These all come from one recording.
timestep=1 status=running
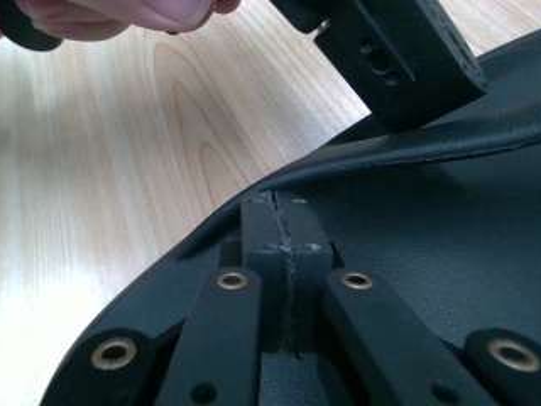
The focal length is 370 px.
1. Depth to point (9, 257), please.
~16.4 centimeters
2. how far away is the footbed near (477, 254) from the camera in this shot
~10.3 centimeters
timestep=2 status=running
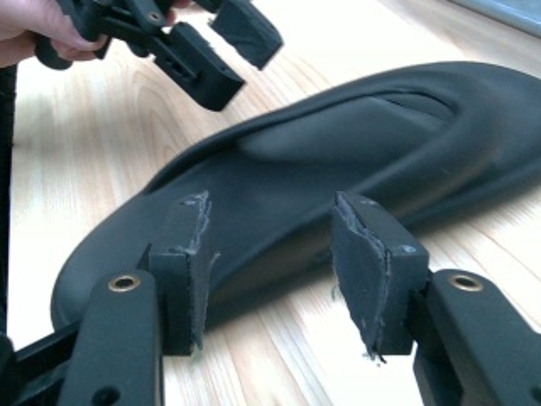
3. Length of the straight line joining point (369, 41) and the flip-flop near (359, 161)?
~14.4 centimeters
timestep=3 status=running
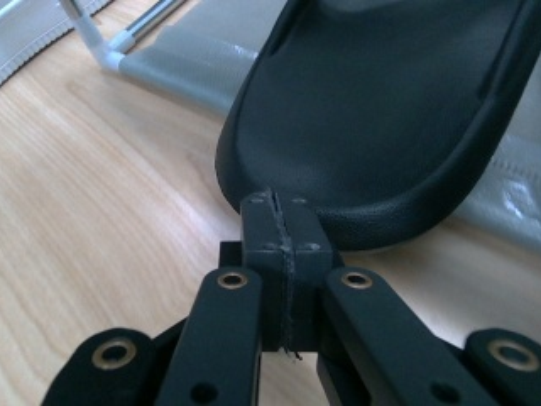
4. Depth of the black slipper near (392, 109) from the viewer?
~11.7 centimeters
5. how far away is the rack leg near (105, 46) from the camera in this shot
~21.7 centimeters
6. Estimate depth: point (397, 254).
~13.6 centimeters
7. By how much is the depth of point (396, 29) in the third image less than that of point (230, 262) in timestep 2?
2.5 centimeters
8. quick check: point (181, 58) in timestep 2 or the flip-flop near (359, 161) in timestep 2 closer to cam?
point (181, 58) in timestep 2
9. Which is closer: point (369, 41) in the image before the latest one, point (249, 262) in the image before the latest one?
point (249, 262) in the image before the latest one
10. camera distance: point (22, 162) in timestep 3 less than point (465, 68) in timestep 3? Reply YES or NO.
NO
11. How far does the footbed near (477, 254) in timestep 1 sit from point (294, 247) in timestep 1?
~5.7 centimeters
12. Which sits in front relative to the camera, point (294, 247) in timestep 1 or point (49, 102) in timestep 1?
point (294, 247) in timestep 1
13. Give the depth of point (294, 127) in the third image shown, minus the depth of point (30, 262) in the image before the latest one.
-9.3 centimeters
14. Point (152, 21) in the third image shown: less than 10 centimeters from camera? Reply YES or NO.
NO
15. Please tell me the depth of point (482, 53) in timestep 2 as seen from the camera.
~26.0 centimeters
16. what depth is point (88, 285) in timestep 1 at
~14.8 centimeters
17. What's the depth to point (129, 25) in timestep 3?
~23.2 centimeters
